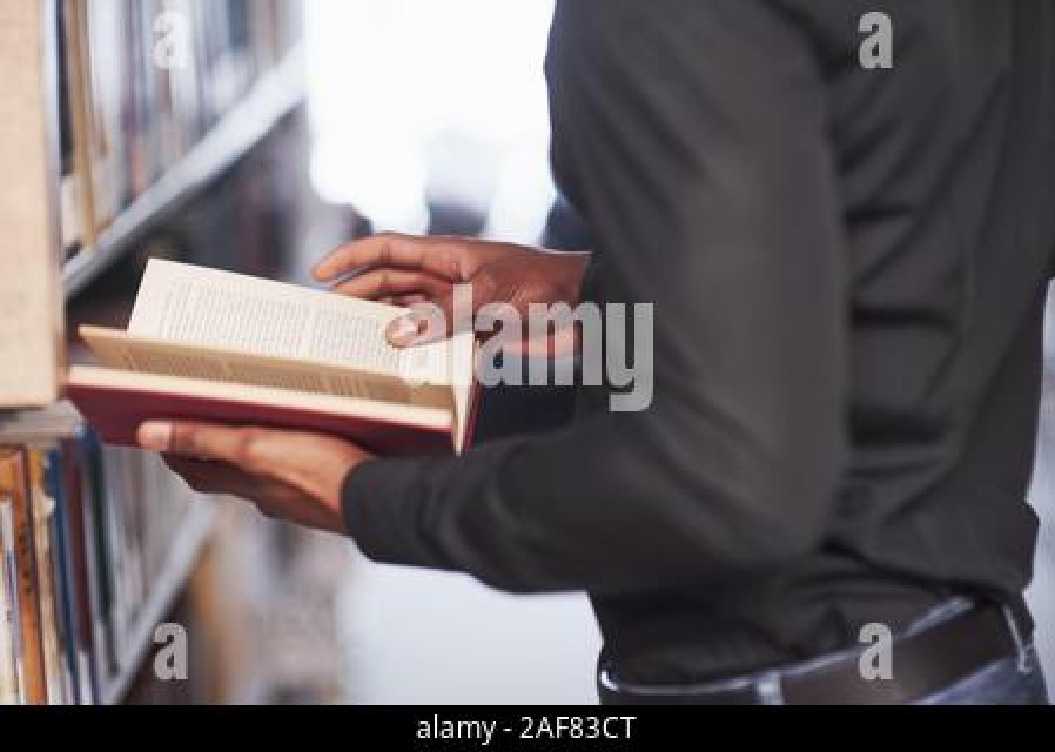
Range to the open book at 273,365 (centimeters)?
I'd say 131.4 centimeters.

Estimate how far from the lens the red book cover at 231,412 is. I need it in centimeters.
It's roughly 130.0 centimeters from the lens.

